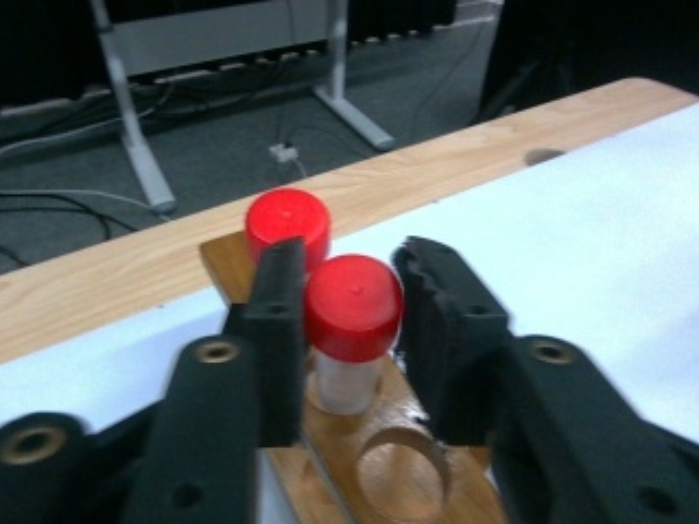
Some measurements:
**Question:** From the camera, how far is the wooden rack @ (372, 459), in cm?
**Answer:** It's roughly 10.9 cm from the lens.

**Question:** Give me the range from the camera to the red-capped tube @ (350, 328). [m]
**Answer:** 0.081 m, roughly.

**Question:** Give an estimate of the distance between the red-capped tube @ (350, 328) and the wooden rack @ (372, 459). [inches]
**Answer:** Just about 1.8 in.

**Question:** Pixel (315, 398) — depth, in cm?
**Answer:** Pixel (315, 398) sits about 10.9 cm away.

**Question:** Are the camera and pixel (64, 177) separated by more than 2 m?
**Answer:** No

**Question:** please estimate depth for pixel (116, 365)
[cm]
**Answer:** It's roughly 23.6 cm from the lens.

